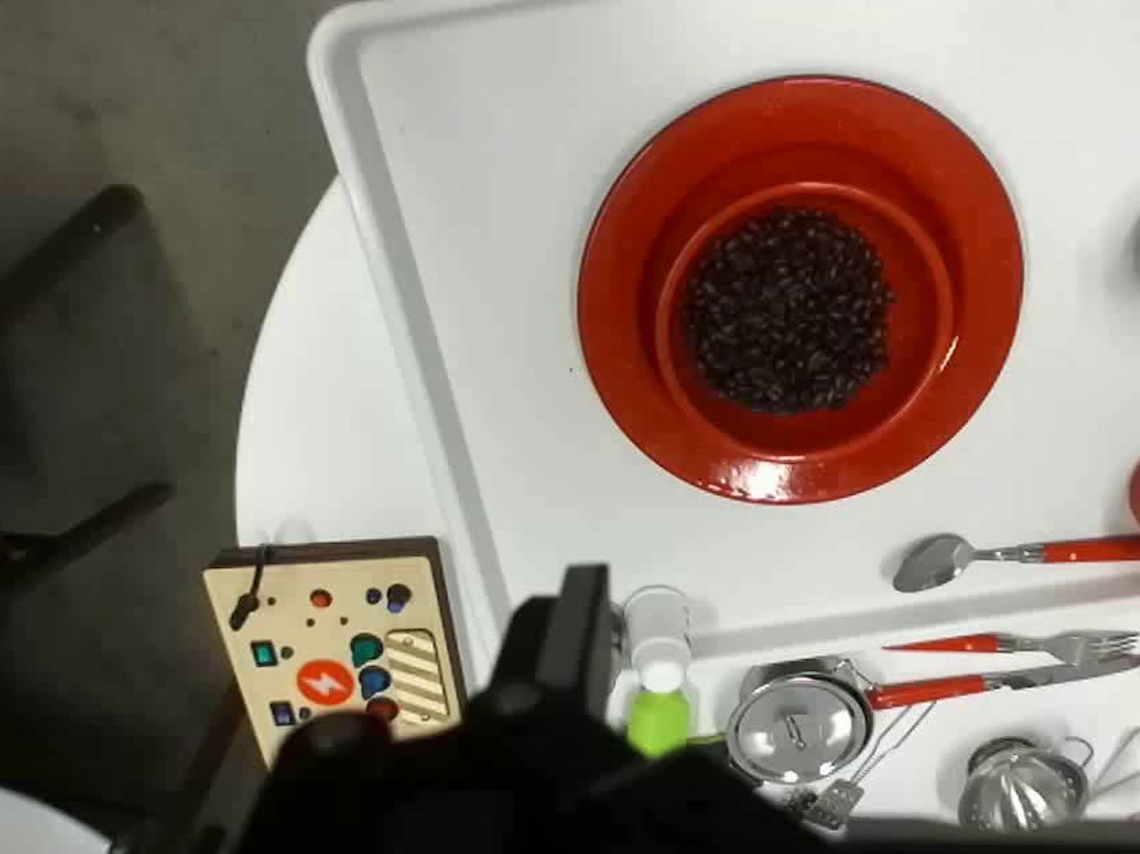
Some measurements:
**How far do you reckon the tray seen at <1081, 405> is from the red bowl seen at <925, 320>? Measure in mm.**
141 mm

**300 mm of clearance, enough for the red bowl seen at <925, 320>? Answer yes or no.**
Yes

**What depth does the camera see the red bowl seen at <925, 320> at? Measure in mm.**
578 mm

